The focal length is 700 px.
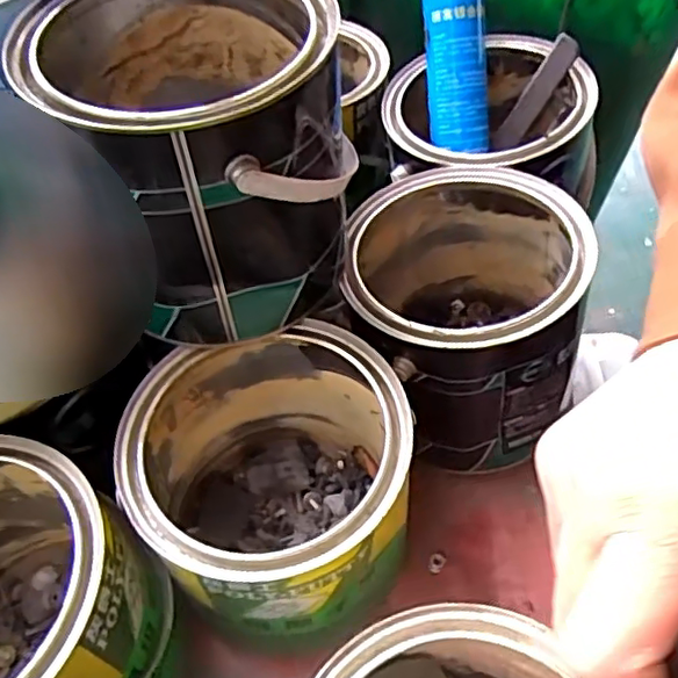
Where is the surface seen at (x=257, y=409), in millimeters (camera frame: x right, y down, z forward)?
(-59, 51, 503)

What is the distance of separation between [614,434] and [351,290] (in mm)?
231

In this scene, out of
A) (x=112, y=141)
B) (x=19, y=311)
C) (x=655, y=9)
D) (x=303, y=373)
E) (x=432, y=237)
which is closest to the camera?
(x=112, y=141)

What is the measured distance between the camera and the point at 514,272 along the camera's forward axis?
552 mm

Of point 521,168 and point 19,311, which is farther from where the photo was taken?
point 521,168

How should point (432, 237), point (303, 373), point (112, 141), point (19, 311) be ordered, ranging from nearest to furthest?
1. point (112, 141)
2. point (19, 311)
3. point (303, 373)
4. point (432, 237)

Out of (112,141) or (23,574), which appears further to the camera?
(23,574)

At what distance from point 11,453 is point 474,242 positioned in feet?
1.178

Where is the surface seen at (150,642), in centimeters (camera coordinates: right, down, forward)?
(-10.5, 17.0, 38.9)

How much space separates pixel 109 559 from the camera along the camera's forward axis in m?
0.348

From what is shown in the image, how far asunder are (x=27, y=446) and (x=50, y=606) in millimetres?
153

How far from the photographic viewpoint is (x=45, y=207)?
1.060 feet

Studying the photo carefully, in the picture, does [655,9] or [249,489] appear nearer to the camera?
[249,489]

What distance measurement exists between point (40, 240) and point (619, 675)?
0.975 ft

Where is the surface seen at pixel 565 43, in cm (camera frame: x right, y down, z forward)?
(17.0, -22.2, 52.2)

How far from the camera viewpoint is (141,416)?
0.393 metres

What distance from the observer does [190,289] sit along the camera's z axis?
380 mm

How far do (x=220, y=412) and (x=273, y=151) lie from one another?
0.223 meters

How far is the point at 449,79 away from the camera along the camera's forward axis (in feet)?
1.778

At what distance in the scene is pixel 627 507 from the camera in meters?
0.197

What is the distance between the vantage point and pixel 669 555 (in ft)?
0.609

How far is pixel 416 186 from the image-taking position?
484 mm

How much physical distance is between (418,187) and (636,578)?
1.124 feet
